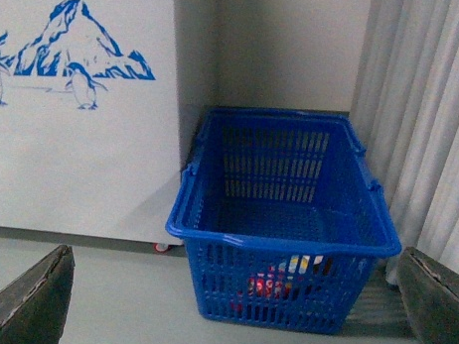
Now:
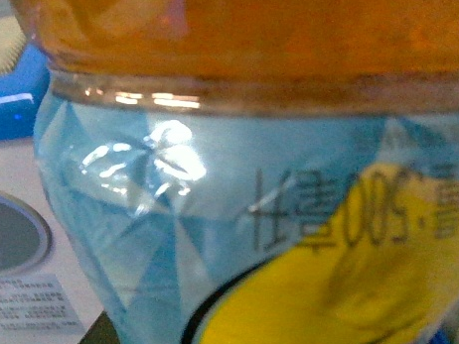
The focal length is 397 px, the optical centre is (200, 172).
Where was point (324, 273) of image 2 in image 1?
out of view
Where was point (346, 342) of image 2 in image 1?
out of view
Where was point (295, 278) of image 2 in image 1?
out of view
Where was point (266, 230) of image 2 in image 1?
out of view
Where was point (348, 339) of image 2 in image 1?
out of view
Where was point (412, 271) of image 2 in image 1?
out of view
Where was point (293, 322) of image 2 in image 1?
out of view
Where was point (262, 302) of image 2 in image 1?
out of view
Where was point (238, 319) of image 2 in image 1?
out of view
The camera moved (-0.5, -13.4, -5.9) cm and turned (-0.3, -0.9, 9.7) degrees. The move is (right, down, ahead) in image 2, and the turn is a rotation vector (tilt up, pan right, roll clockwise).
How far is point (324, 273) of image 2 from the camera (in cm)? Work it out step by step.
Same point in image 1: out of view, so can't triangulate
Depth by eye ≈ 8.8 cm
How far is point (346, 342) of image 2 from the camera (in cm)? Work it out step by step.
Same point in image 1: out of view, so can't triangulate
Depth by eye ≈ 7.8 cm
